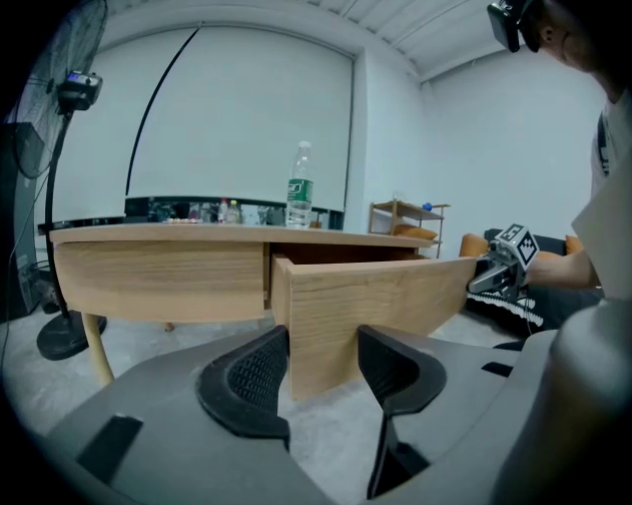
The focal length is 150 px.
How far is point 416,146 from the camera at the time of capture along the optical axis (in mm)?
1246

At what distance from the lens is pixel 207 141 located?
2.549 feet

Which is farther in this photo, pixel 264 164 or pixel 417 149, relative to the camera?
pixel 417 149

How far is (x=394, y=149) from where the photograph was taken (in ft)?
3.728

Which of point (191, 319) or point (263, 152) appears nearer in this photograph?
point (191, 319)

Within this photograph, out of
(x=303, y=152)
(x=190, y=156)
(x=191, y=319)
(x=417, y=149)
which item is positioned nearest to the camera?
(x=191, y=319)

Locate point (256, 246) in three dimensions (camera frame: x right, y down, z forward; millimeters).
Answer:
(-77, -7, 190)

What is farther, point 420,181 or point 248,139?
point 420,181

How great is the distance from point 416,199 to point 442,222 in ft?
1.252

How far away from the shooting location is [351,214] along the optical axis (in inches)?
48.76

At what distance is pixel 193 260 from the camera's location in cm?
16.1

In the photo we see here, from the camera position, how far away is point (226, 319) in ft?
0.636

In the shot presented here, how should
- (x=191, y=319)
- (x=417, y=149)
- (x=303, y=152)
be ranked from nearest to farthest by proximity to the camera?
(x=191, y=319) → (x=303, y=152) → (x=417, y=149)

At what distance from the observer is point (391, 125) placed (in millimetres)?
1083

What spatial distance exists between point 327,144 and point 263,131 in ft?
1.700

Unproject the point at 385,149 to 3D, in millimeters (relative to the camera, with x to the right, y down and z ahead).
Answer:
(596, -897, 1098)

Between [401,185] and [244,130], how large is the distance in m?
1.381

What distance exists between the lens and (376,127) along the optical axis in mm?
1027

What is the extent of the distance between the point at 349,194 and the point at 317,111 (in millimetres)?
788

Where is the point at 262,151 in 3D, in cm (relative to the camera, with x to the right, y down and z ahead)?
(-38.4, -72.4, 94.2)

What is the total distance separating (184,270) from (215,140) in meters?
1.147

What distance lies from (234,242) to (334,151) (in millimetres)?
1320

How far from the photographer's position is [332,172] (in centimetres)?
118.5
